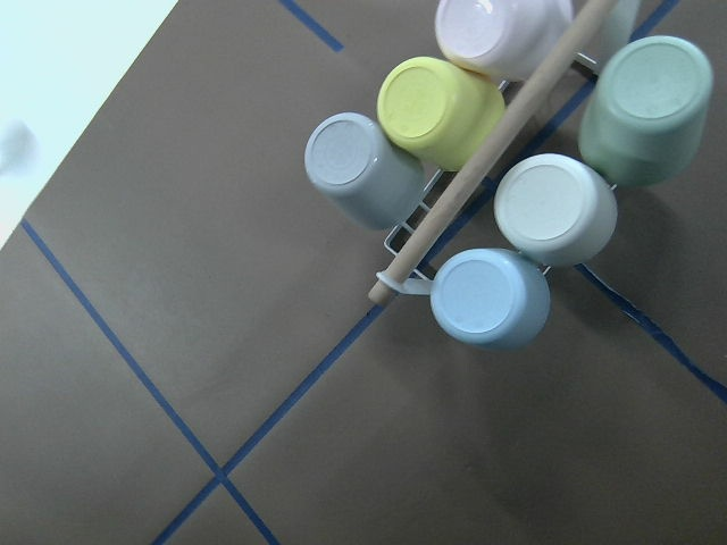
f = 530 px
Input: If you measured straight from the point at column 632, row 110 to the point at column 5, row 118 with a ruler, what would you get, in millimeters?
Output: Straight line: 876 mm.
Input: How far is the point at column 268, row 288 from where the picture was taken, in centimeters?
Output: Close to 54.4 cm.
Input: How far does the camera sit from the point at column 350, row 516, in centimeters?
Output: 51.1 cm or so.
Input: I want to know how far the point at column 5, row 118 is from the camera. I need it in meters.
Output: Estimated at 0.803 m.
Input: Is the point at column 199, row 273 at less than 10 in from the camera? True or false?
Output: False.
